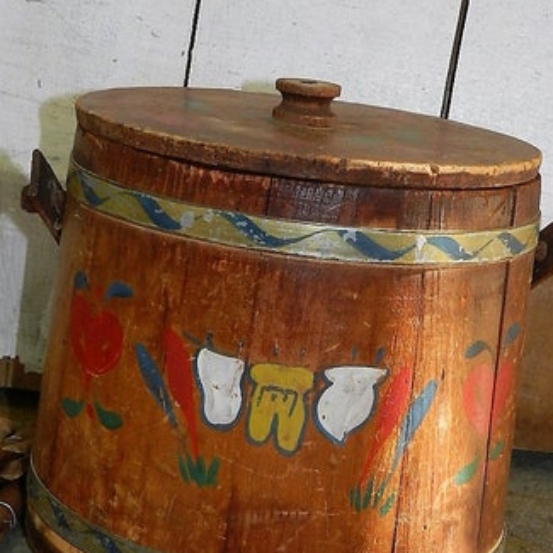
How far away does the antique wood bucket sit from the point where this was shot? I need it in inches. Round it. Maybe 39 inches.
Depth of the wooden bucket lid from the viewer? I need it in inches. Round it. Roughly 40 inches.
Based on this photo, what's the distance between the wooden bucket lid at 307,136 and the antique wood bucket at 279,366? I need it in inches. Round it. Approximately 5 inches.
What size is the wooden bucket lid along its longest edge? I need it in inches. Round it. It's about 9 inches long.
